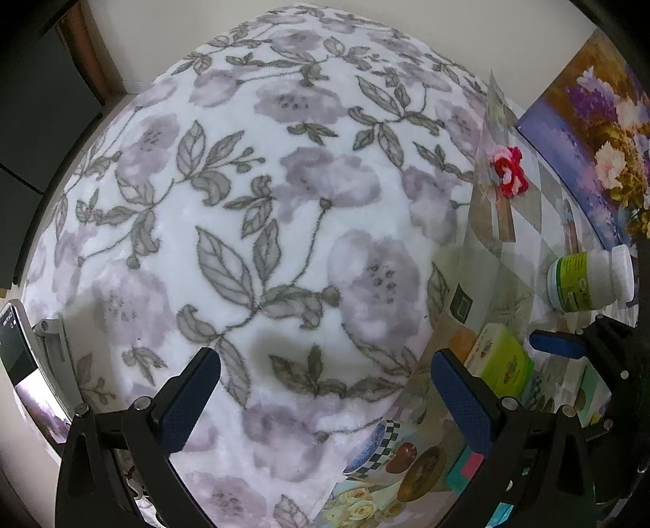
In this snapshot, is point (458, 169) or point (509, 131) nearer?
point (458, 169)

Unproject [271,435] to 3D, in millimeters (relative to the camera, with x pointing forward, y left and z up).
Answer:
(128, 32, -95)

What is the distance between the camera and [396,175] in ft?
0.544

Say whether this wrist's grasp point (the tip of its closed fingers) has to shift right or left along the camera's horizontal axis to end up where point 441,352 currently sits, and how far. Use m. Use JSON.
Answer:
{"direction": "right", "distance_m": 0.054}

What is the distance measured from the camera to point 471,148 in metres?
0.186

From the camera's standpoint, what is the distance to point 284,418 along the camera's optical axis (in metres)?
0.131

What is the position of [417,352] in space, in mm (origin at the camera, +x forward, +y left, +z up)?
(149, -61, -48)

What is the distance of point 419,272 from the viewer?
157 mm

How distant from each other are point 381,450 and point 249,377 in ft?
0.322

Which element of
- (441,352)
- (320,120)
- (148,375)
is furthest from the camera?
(320,120)

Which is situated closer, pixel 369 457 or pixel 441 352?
pixel 441 352

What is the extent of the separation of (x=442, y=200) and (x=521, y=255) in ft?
0.329

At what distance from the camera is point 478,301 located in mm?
161

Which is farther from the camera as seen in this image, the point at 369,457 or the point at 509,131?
the point at 509,131

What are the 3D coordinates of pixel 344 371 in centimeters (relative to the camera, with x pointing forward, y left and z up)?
(14.0, -1.2, -5.5)

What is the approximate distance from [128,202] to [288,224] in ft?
0.404

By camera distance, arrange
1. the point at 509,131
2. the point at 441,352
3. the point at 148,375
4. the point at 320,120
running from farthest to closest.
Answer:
the point at 509,131
the point at 320,120
the point at 148,375
the point at 441,352

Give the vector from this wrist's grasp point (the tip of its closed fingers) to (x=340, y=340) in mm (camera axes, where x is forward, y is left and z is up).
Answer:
(12, -10, -1)

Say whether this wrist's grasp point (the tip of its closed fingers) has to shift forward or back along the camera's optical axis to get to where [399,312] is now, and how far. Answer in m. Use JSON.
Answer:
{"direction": "forward", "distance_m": 0.020}

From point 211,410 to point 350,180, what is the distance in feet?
0.570

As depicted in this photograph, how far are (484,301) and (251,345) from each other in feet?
0.550

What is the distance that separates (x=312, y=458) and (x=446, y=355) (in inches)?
4.18

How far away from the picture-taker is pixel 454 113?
0.192m

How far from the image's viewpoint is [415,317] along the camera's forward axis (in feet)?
0.499

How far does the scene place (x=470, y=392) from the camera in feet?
0.236

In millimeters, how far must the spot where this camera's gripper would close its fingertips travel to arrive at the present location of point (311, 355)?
15

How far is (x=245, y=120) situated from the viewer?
0.155m
